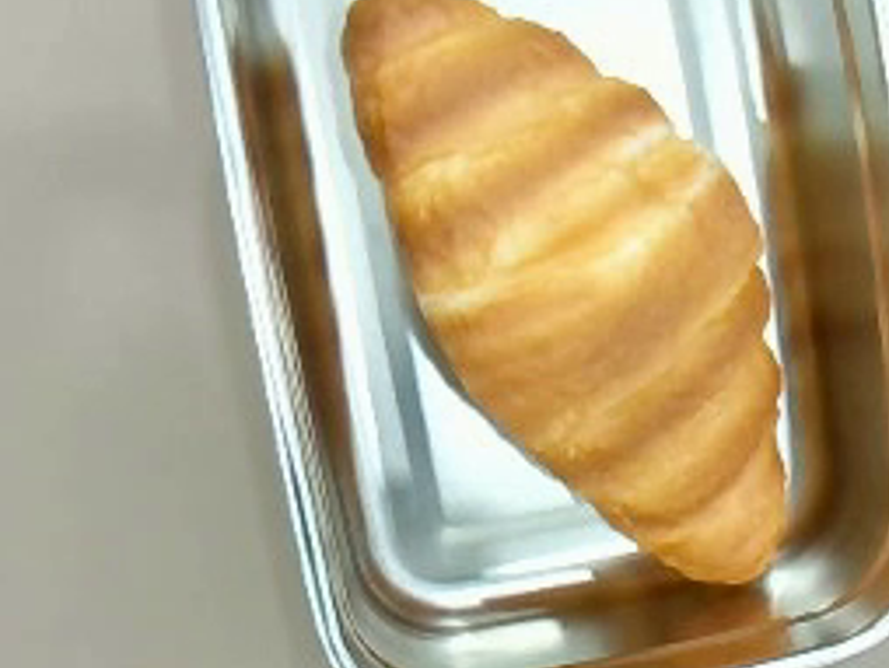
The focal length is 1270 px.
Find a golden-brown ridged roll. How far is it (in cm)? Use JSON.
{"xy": [579, 246], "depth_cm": 24.9}
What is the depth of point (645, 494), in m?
0.264
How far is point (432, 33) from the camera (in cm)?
25.5
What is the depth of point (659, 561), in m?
0.295
